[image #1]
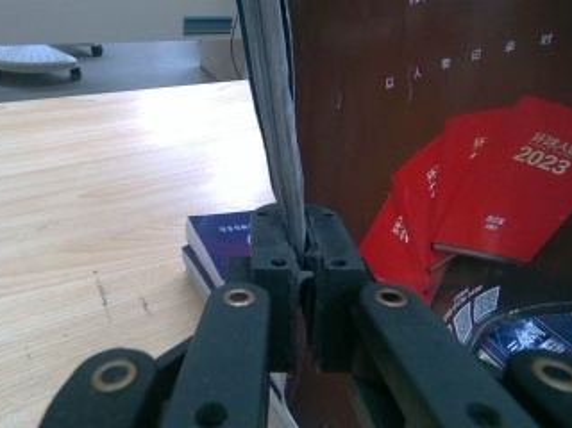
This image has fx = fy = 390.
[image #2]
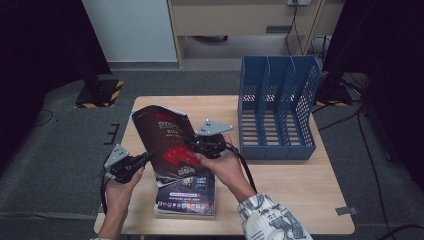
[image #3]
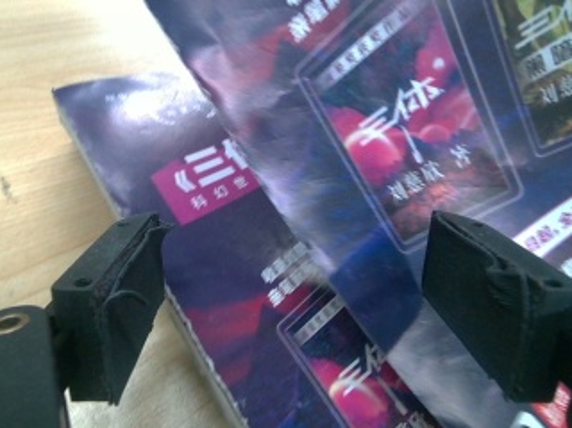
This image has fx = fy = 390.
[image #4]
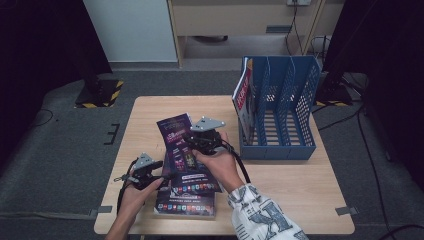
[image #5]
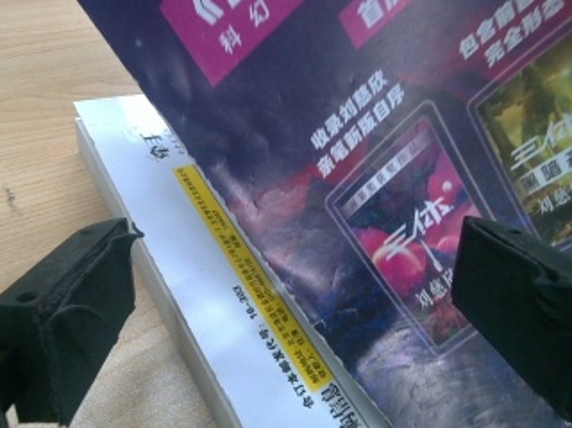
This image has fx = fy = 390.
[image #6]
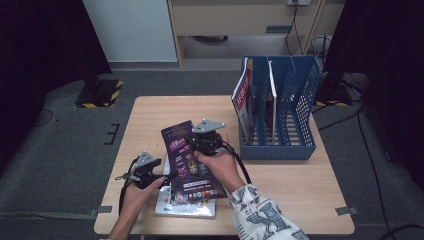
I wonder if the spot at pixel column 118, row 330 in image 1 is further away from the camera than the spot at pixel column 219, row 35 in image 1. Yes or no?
no
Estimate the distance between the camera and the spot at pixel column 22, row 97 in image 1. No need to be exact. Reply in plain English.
Somewhere near 58 inches.
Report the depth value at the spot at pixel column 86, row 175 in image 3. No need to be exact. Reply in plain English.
It's 6 inches away.
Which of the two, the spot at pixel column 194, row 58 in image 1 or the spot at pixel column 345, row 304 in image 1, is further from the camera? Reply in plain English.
Looks like the spot at pixel column 194, row 58 in image 1.
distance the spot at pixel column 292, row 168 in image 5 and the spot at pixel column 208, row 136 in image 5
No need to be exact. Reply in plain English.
Just about 1 inch.
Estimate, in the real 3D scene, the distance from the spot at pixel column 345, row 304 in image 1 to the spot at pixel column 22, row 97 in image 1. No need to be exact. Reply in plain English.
They're about 72 inches apart.
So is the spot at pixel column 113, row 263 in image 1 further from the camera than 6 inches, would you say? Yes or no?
yes
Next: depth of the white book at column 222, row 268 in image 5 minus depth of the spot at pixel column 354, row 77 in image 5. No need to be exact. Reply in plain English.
About 1 inch.
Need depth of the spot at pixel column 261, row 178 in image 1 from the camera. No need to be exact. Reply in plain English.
14 inches.
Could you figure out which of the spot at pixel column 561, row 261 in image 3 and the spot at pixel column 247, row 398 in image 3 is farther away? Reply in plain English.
the spot at pixel column 561, row 261 in image 3
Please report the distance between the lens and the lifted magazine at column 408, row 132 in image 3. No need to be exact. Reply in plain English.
That's 5 inches.
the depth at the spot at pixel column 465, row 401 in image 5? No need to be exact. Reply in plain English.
Around 5 inches.
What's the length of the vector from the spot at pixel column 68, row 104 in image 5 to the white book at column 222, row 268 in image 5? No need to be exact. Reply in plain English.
Approximately 5 inches.
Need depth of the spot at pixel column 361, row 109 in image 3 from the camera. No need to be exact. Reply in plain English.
Maybe 5 inches.
